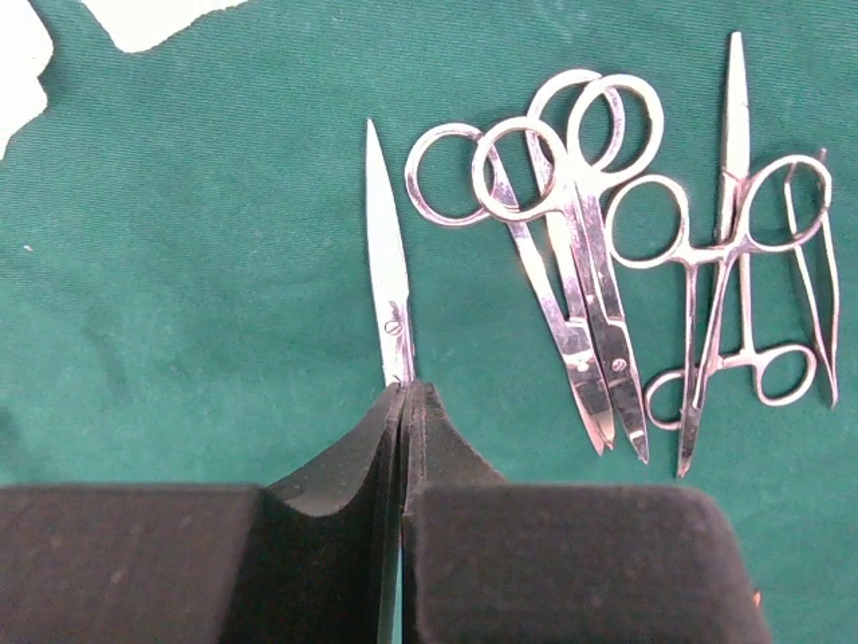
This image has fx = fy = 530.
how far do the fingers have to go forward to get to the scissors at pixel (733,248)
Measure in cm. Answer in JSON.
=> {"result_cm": 3.5}
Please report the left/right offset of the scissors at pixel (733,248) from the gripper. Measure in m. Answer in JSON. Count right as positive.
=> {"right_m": 0.097}
